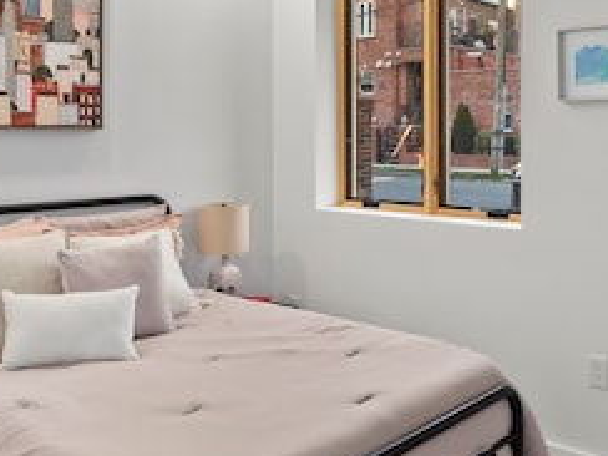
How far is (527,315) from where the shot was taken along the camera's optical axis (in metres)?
3.37

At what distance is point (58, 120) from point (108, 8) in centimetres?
58

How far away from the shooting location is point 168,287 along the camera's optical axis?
3.19m

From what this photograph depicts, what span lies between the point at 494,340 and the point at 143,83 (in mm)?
2042

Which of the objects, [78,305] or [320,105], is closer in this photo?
[78,305]

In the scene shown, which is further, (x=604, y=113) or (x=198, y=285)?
(x=198, y=285)

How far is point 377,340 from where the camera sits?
2786 millimetres

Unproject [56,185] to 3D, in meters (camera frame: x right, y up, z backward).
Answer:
(-1.05, 0.20, -3.53)

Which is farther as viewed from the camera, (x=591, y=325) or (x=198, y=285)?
(x=198, y=285)

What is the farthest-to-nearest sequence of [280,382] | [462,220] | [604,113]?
[462,220]
[604,113]
[280,382]

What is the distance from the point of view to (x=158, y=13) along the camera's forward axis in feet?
12.5

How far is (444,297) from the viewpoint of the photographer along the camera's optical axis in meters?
3.70

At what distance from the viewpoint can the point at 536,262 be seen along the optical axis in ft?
10.8

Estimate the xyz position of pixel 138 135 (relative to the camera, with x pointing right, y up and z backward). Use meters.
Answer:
(-0.77, 0.45, -3.80)

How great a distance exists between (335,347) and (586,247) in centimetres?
115

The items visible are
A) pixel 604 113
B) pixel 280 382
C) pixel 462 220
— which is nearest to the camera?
pixel 280 382

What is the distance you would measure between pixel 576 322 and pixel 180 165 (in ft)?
6.73

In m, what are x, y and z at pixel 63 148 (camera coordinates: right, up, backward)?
(-1.03, 0.36, -3.54)

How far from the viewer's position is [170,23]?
386 cm

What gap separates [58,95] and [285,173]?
1350 millimetres

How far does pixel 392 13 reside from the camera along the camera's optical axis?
4105mm

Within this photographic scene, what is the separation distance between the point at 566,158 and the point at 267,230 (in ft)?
6.14

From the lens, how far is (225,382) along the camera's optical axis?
245 centimetres
